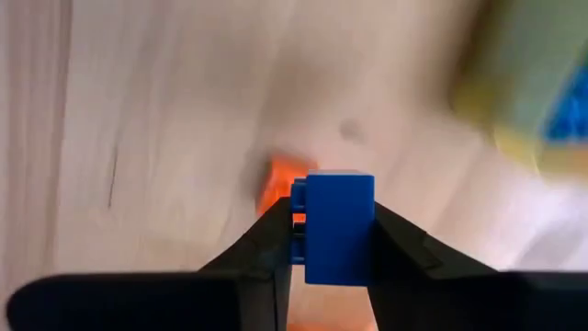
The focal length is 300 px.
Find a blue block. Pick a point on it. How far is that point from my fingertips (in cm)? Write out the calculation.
Where the fingertips would meet: at (322, 217), depth ≈ 10.9 cm
Blue block: at (337, 193), depth ≈ 8.2 cm
Ahead = object depth - fingertip depth = 8.2 - 10.9 = -2.7 cm
Right of the fingertips ≈ 0.2 cm
Down from the fingertips ≈ -1.1 cm
Total distance = sqrt(ahead^2 + right^2 + down^2) = sqrt((-2.7)^2 + 0.2^2 + (-1.1)^2) = 2.9 cm
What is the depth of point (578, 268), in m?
0.250
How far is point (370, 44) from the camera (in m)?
0.154
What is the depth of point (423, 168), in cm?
18.9
